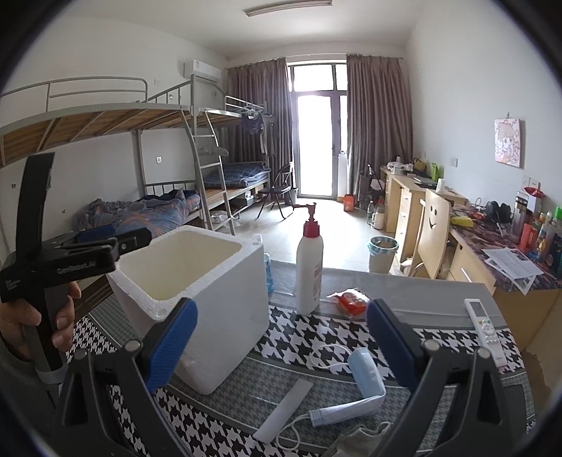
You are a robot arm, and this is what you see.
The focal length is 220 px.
Question: I want to know how far the white strip at [284, 409] is from the camera.
A: 103 mm B: 207 mm
Answer: B: 207 mm

Question: If I'm looking through this camera, how far away is the red packet at [351, 298]?
A: 377 mm B: 173 mm C: 1800 mm D: 824 mm
Answer: A: 377 mm

Question: Note to self: check how much farther the spot at pixel [225, 122] is from the camera than the spot at pixel [390, 179].
A: 299 mm B: 929 mm C: 527 mm
Answer: C: 527 mm

Question: How much distance separates the camera from the red-capped lotion bottle at [309, 267]?
A: 734 mm B: 336 mm
Answer: B: 336 mm

Question: the depth at the rolled blue face mask at [365, 372]?
A: 128 mm B: 221 mm
Answer: B: 221 mm

Question: Need to know the nearer one: the spot at pixel [380, 210] or the foam box at [217, 316].
A: the spot at pixel [380, 210] B: the foam box at [217, 316]
Answer: B: the foam box at [217, 316]

Question: How much distance separates the camera from the spot at pixel [298, 267]?
A: 662 mm B: 178 mm C: 92 mm D: 343 mm
Answer: D: 343 mm

Question: Along the viewing direction, how far away is the spot at pixel [200, 151]?
A: 1952 mm B: 3531 mm
Answer: A: 1952 mm

